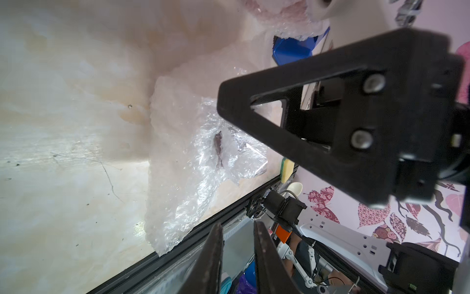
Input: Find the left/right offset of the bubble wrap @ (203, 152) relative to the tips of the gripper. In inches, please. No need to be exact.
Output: 1 inch to the left
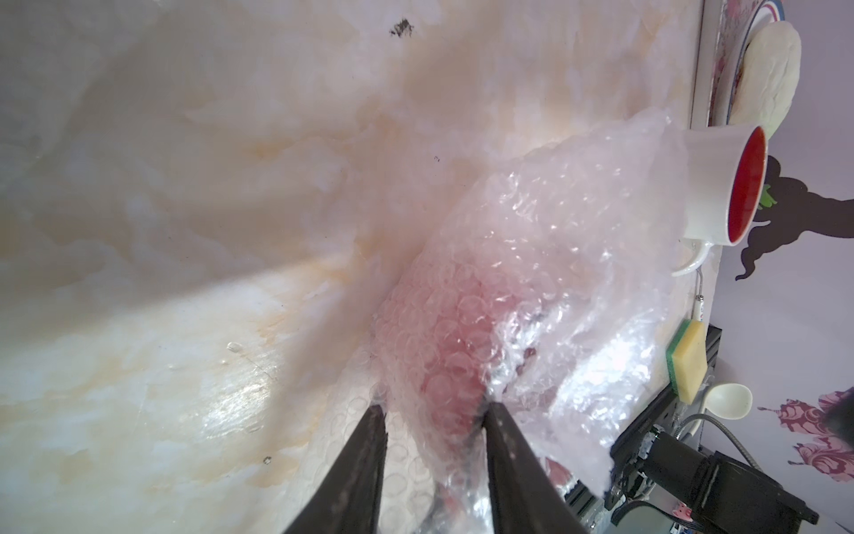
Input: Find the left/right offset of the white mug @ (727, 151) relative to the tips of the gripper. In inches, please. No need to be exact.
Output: 8 inches to the right
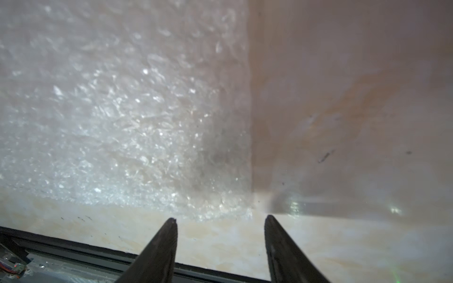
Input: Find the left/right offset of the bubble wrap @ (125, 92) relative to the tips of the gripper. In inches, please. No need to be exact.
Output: 2 inches to the left
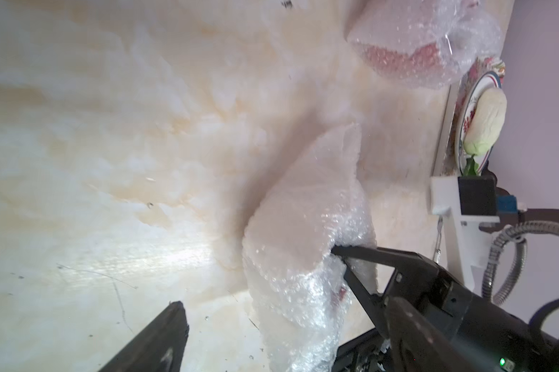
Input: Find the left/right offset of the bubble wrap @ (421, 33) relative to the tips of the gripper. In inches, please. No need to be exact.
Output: 5 inches to the right
